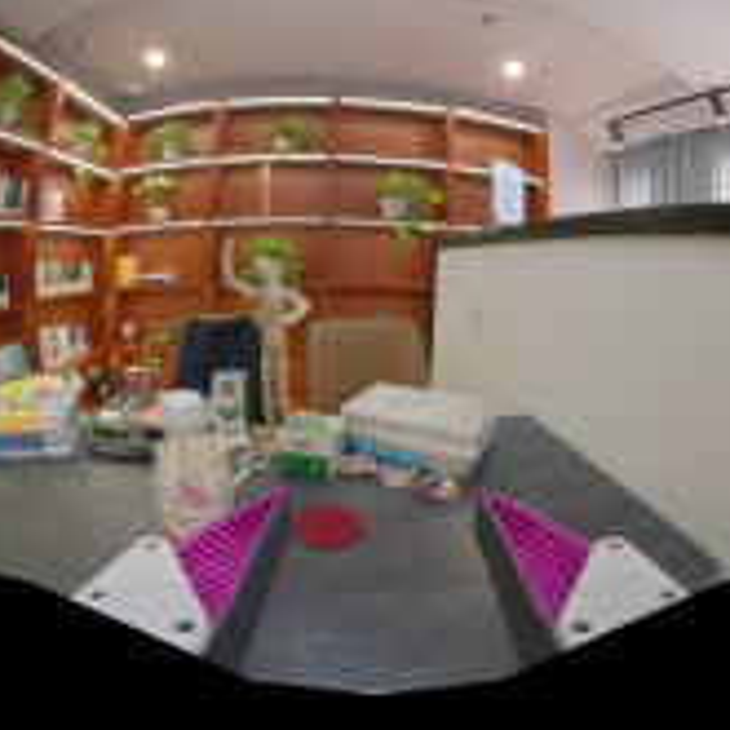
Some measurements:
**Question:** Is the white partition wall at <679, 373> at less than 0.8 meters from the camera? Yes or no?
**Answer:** yes

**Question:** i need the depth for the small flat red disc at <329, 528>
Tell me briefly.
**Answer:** Estimated at 0.45 meters.

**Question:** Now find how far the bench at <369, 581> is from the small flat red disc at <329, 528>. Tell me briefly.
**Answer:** The distance is about 0.10 meters.

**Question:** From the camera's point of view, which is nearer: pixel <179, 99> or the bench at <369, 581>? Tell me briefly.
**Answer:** The bench at <369, 581> is closer.

